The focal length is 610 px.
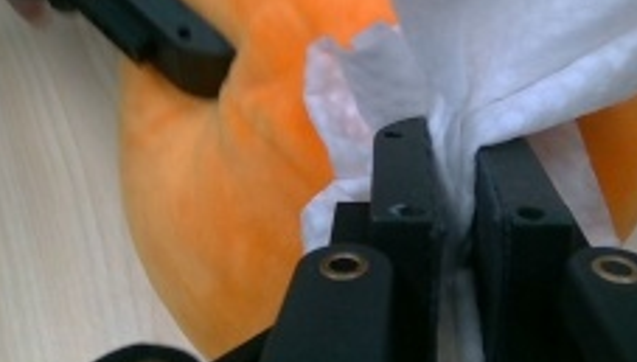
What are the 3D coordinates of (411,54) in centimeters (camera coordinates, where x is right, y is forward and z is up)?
(1.6, 10.1, 2.1)

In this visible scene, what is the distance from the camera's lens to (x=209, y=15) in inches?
5.28

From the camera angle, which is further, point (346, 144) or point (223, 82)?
point (223, 82)

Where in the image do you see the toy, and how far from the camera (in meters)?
(239, 152), 0.111 meters

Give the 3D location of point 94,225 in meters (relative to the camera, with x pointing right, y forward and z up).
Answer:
(-0.078, 0.227, -0.015)

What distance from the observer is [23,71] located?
0.922 ft

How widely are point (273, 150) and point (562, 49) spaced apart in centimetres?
5.1

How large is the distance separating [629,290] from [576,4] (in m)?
0.05

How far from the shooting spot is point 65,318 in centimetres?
20.8

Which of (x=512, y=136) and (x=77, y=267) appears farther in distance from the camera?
(x=77, y=267)

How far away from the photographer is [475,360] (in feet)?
0.28

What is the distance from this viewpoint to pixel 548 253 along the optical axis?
7.2 centimetres

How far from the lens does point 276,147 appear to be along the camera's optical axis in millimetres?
105

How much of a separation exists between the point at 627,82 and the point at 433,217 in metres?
0.04

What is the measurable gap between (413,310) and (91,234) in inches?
6.87

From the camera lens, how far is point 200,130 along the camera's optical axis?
0.13 m

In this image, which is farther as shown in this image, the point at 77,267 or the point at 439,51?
the point at 77,267

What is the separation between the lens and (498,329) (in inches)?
3.04
